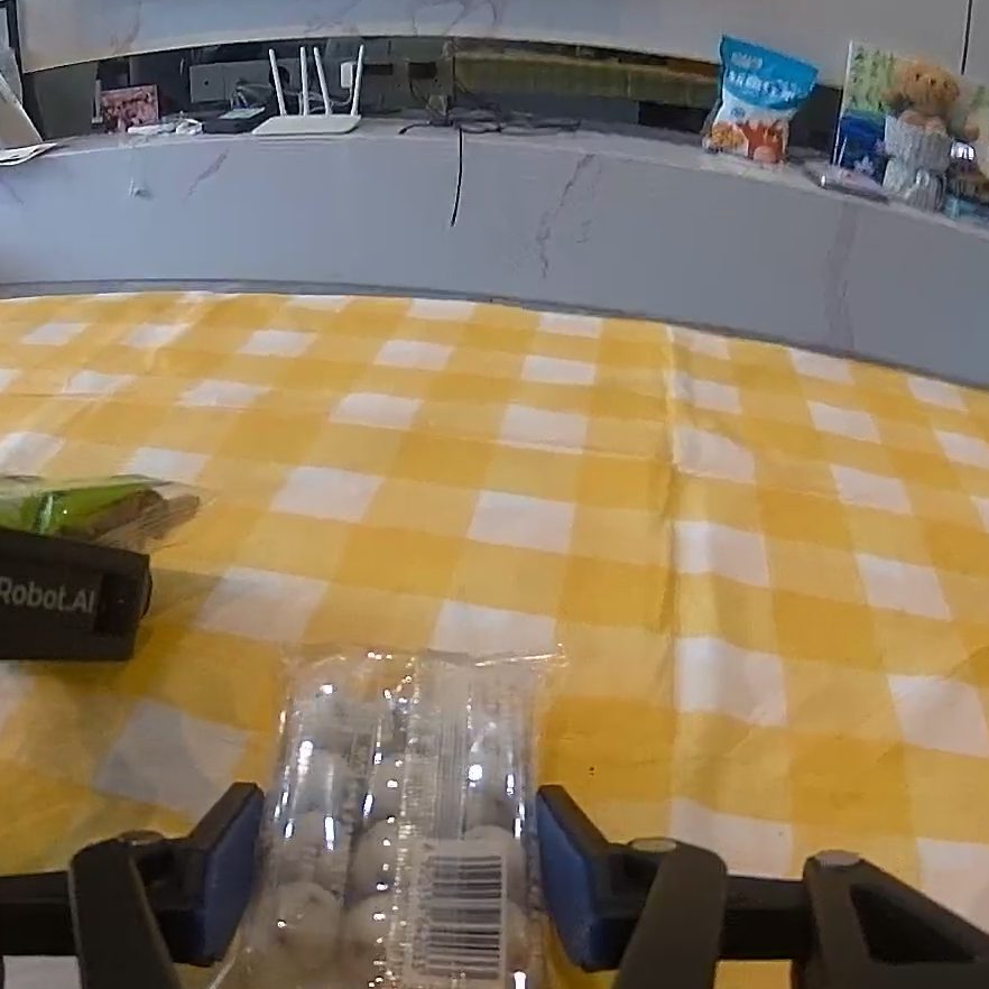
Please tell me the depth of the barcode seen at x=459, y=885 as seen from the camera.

123 millimeters

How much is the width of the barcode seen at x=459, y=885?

14 millimeters

